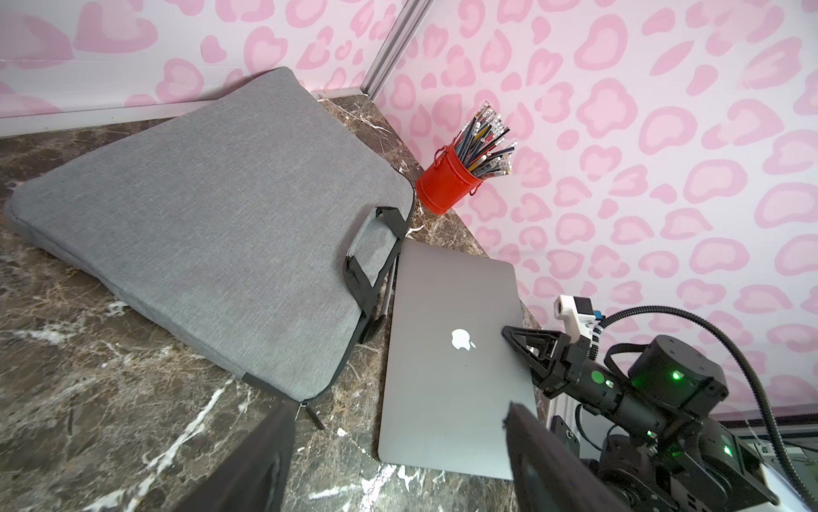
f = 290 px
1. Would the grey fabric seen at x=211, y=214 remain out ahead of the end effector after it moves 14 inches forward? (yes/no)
No
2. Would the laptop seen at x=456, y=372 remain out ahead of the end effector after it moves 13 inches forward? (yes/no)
No
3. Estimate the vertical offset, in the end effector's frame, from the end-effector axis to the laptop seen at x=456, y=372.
0.228 meters down
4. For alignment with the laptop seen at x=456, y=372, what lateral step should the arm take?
0.079 meters to the right
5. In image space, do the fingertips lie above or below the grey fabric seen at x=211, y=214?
Below
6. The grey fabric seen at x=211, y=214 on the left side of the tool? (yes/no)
Yes
